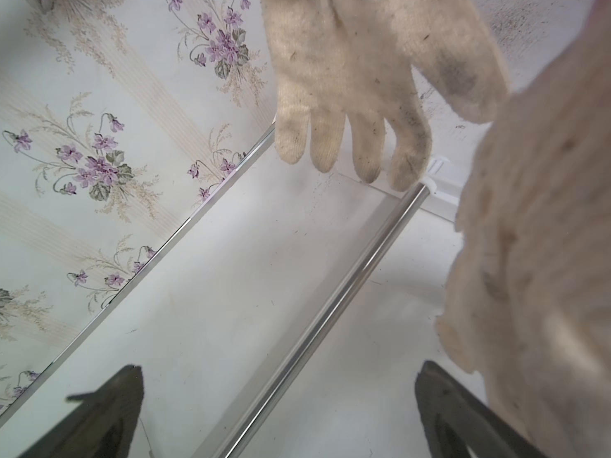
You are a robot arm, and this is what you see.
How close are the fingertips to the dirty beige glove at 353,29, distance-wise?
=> 16.2cm
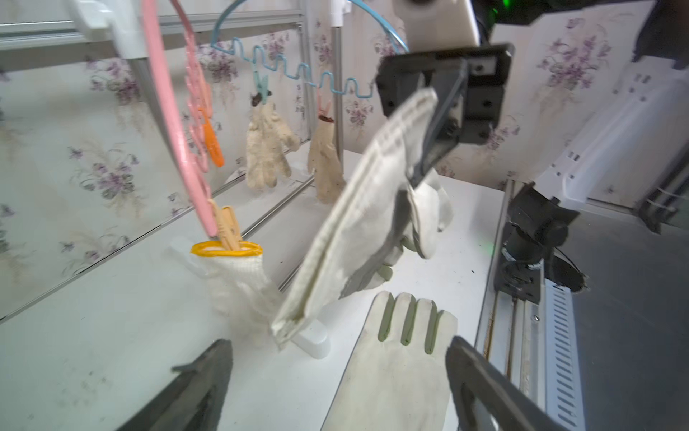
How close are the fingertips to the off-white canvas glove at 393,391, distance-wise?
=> 29.0cm
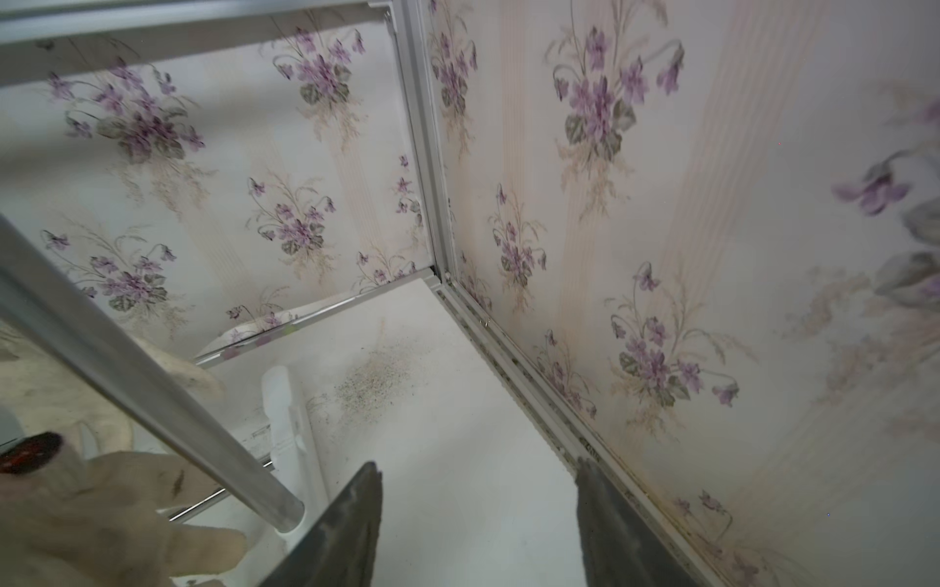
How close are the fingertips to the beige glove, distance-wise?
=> 21.5cm
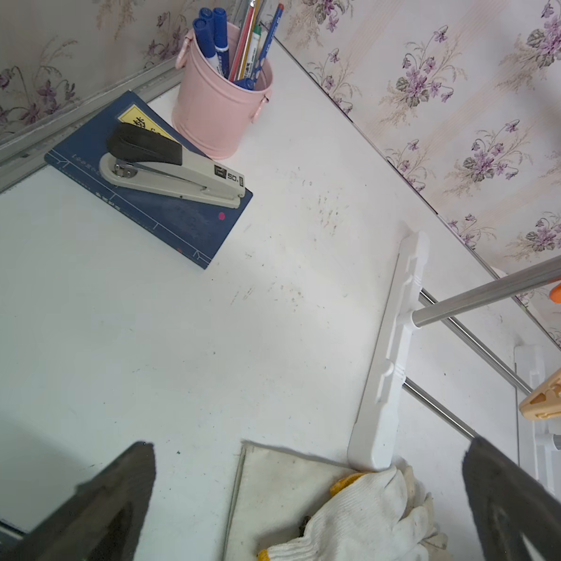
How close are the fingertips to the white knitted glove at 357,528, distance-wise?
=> 30.0cm
